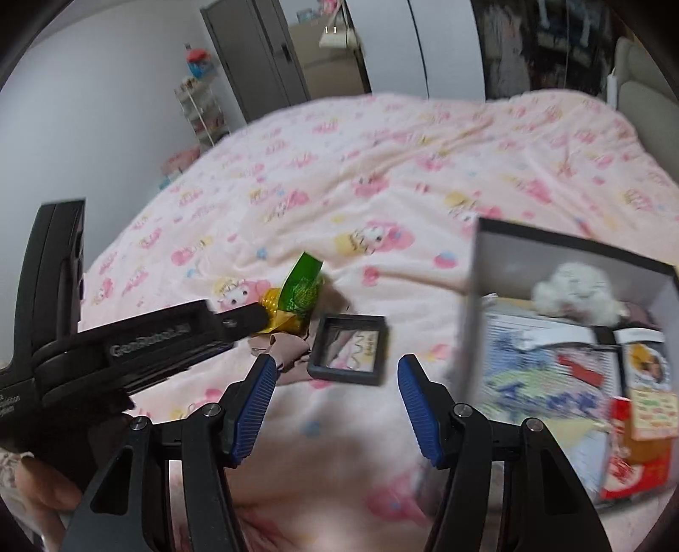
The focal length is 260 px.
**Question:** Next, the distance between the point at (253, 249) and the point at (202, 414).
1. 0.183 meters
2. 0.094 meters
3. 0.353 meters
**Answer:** 3

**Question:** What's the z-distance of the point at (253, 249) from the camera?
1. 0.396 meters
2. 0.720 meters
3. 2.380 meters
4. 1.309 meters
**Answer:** 1

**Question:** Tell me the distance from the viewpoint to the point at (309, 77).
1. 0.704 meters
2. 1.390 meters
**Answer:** 2

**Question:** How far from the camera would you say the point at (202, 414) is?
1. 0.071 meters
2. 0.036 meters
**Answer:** 1

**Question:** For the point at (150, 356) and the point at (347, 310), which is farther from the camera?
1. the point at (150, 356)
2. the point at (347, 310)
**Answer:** 2

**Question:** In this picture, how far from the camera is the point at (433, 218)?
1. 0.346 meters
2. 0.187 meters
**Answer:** 1

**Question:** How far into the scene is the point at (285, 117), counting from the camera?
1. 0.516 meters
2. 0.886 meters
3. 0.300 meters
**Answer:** 2

